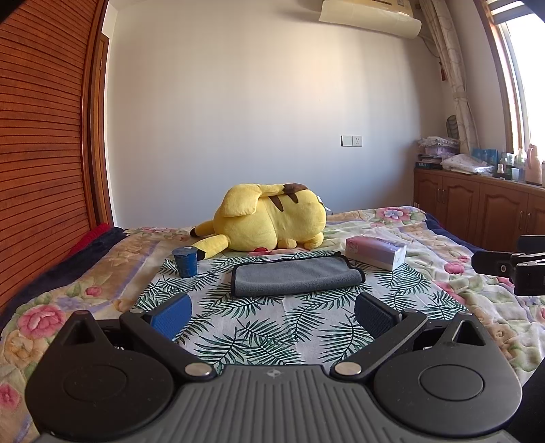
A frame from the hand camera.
which is deeper the point at (256,342) or the point at (177,193)
point at (177,193)
How far does the camera sit from the point at (248,160)? (in centimeters) Leave out the unit.
178
Using depth, how far is the point at (307,174) from the point at (177,154)? (in centimeters) Leave out the unit.
98
Can you estimate how far the point at (248,160) is from the point at (177,193)? (in centimeters) Leave out the unit.
58
Guess how far the point at (177,154) is from the lens. (in centimeters) Leave out the unit.
171
In the actual world, the point at (368,64) is how far from the point at (256,342)? (in centimeters) Leave out the unit.
214
quick q: the point at (307,174) under 100 centimeters from the cam? (yes/no)
no
How far back from the lens is the point at (422,98)? (in centimeters) Leave out the unit.
169
